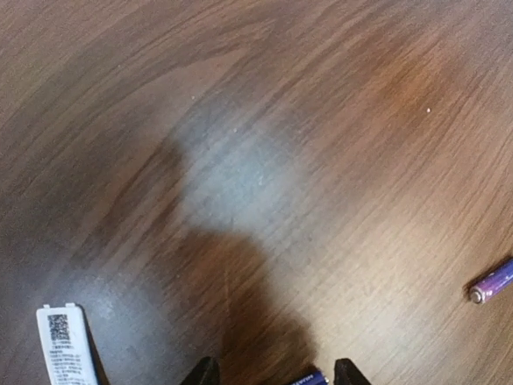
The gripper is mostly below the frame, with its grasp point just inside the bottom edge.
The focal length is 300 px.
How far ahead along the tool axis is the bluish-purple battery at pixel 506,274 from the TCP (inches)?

approximately 1.3 in

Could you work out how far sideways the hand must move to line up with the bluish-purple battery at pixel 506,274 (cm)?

11.8 cm to the right

